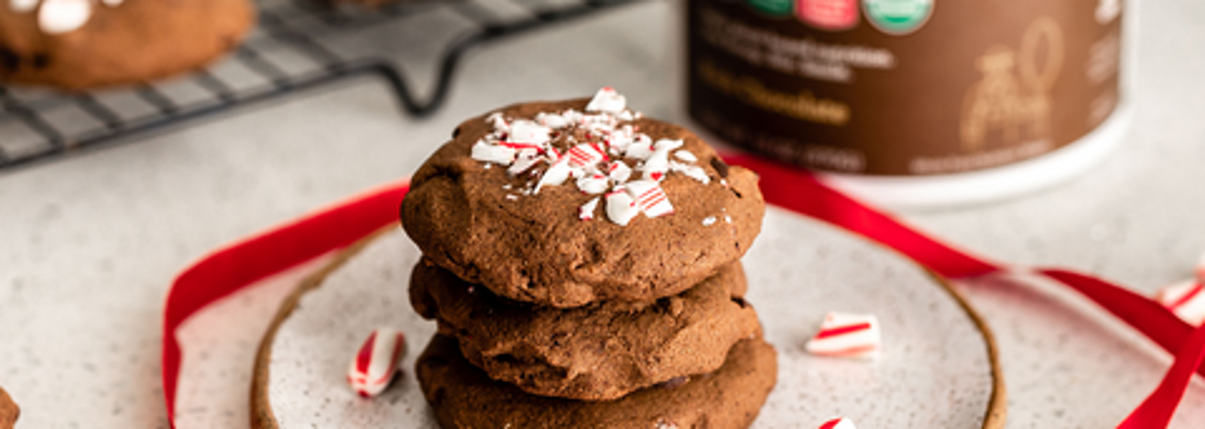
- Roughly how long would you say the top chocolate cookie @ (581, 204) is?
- Somewhere around 6.6 centimetres.
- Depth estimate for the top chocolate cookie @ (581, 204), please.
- Approximately 30.5 centimetres.
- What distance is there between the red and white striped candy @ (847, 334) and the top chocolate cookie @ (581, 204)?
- Just about 7.4 centimetres.
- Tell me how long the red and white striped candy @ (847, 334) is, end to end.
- Roughly 1.4 centimetres at its longest.
